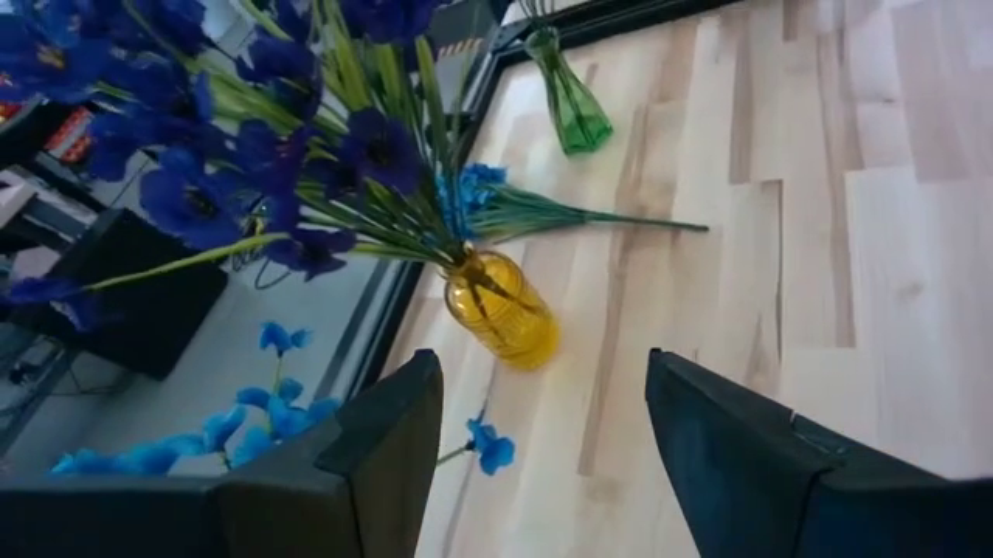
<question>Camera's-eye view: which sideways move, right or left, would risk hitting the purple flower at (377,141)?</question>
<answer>left</answer>
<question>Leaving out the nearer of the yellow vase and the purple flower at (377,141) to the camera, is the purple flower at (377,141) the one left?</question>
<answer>no</answer>
